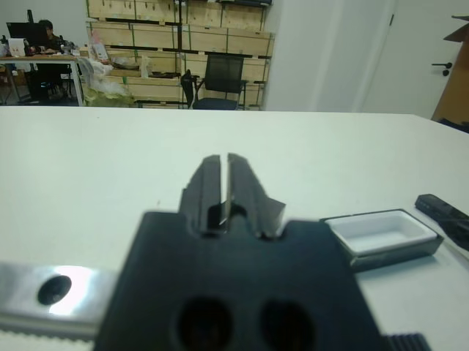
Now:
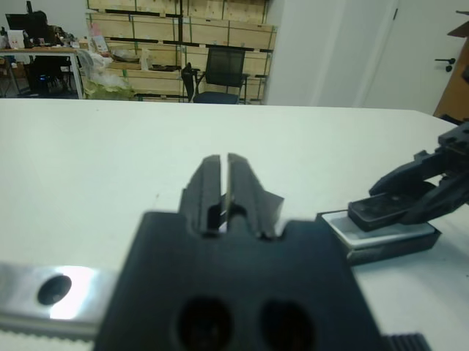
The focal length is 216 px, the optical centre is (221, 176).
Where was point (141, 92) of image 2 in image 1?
[141, 99]
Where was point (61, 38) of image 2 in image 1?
[61, 46]
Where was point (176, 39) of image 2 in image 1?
[175, 46]
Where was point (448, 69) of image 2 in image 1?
[445, 74]
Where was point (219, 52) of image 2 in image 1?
[218, 59]
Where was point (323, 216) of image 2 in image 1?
[325, 221]
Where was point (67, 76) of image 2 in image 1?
[67, 83]
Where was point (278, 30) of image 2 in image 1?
[276, 37]
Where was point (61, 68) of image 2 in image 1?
[62, 75]
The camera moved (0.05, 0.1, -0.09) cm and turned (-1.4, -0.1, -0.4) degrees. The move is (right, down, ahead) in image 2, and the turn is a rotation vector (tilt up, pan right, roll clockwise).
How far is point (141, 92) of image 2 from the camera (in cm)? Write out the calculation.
Same point in image 1: (141, 99)
Lens distortion: small
With the camera's turn undone = (141, 99) rotated by (1.4, 0.1, 0.4) degrees = (141, 92)
Parallax in x = 141 - 141 = 0 px, too small to triangulate
Estimated depth ≈ 236.9 cm
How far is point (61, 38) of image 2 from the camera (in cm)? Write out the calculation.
Same point in image 1: (61, 46)
Lens distortion: small
With the camera's turn undone = (61, 46) rotated by (1.4, 0.1, 0.4) degrees = (60, 38)
Parallax in x = 60 - 61 = -1 px, too small to triangulate
Estimated depth ≈ 257.5 cm
